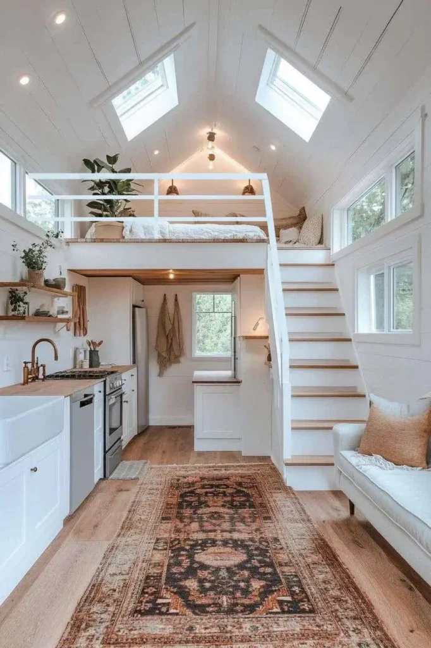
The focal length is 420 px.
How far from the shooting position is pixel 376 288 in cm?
402

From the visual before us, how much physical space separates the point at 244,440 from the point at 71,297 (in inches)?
97.8

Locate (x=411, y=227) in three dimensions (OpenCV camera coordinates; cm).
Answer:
(143, -70, 305)

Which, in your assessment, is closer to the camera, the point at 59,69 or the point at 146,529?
the point at 146,529

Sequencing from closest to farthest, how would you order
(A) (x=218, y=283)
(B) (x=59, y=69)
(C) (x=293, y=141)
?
(B) (x=59, y=69)
(C) (x=293, y=141)
(A) (x=218, y=283)

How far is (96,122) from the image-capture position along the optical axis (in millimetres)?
4391

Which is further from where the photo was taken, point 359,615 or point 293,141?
point 293,141

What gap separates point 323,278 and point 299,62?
7.34 ft

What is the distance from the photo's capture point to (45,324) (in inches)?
157

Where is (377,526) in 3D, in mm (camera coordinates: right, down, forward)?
(894, 1114, 2311)

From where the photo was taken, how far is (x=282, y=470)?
3520 millimetres

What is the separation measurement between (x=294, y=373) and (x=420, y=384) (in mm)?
1323

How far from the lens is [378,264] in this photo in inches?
146

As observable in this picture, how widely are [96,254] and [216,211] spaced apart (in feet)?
9.88

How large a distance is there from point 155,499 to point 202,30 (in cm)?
456

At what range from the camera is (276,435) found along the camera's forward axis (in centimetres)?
407

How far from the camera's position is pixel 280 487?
11.5ft

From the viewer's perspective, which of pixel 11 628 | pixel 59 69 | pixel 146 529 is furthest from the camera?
pixel 59 69

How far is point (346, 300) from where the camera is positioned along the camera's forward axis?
454 cm

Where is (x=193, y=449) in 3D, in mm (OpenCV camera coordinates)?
(-262, 1466, 4895)

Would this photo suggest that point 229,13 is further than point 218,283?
No

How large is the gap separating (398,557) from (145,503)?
1.79 metres

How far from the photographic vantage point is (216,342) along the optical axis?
20.8 feet
